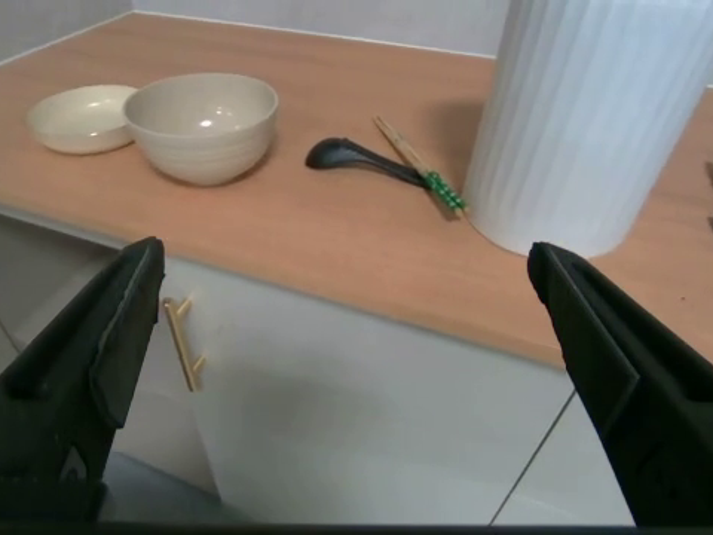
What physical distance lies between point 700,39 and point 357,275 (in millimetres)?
268

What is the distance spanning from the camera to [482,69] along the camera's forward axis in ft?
2.579

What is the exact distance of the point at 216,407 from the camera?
2.107 ft

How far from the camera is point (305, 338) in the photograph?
1.509 feet

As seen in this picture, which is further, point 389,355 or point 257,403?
point 257,403

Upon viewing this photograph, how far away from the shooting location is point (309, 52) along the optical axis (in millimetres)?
790

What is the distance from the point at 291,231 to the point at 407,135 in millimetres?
233

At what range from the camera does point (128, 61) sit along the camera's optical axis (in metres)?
0.724

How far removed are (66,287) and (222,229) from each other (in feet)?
1.969

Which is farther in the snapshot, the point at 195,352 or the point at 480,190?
the point at 195,352

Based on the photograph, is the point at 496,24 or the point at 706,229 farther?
the point at 496,24

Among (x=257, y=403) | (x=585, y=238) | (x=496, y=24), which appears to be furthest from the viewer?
(x=496, y=24)

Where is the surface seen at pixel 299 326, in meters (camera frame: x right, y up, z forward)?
(-0.054, -0.056, 0.450)

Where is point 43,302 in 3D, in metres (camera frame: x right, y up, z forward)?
(-0.555, -0.063, 0.805)

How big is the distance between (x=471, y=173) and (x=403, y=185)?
0.074 meters

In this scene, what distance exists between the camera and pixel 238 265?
0.399 meters

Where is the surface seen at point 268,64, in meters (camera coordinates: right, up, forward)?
(-0.138, 0.317, 0.743)

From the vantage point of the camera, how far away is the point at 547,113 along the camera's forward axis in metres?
0.351

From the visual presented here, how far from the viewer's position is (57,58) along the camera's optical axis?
0.714 meters

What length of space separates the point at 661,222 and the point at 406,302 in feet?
0.920

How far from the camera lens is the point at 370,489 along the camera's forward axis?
642 mm

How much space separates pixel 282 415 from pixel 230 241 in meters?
0.273

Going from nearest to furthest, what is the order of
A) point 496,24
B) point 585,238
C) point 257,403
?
point 585,238
point 257,403
point 496,24
